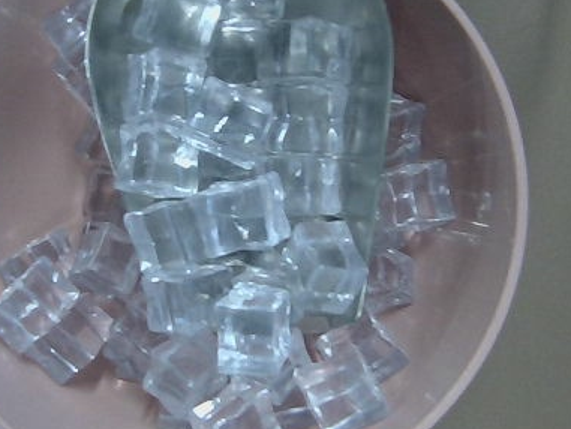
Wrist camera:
deeper of pixel column 122, row 5 and pixel column 99, row 218: Pixel column 99, row 218
pixel column 0, row 252 camera depth: 25.8 centimeters
depth of pixel column 107, row 332: 25.5 centimeters
